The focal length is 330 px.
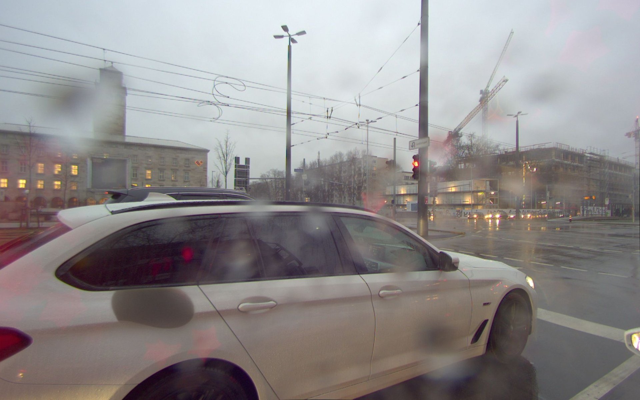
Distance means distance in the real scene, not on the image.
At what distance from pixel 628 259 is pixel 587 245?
2828mm

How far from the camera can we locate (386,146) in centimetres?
1519

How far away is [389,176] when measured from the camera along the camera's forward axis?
15926mm

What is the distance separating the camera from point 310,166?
76.8 ft

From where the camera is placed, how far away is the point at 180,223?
195 centimetres

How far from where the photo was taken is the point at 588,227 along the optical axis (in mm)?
20947

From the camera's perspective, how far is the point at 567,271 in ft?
23.5

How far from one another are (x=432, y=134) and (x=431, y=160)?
3.54 ft

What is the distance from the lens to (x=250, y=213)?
213 cm

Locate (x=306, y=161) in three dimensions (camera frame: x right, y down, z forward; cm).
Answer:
(-116, -279, 2352)

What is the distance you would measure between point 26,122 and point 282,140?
1370 centimetres

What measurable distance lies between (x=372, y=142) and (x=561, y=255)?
8328 millimetres

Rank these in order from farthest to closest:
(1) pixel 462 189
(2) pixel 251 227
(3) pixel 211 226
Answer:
1. (1) pixel 462 189
2. (2) pixel 251 227
3. (3) pixel 211 226

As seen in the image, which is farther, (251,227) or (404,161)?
(404,161)

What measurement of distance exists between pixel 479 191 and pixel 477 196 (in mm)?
1577

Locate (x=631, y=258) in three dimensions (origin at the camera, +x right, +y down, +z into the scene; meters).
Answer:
(8.52, 1.49, 9.05)

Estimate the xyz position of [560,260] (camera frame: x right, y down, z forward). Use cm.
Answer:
(606, 142, 837)

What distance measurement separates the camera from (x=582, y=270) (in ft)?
24.1

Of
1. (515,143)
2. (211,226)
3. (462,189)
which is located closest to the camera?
(211,226)

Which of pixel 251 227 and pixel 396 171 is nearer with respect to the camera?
pixel 251 227

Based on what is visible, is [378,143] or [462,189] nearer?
[378,143]

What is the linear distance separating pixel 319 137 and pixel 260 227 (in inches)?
845

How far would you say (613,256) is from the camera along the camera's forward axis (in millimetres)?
9186
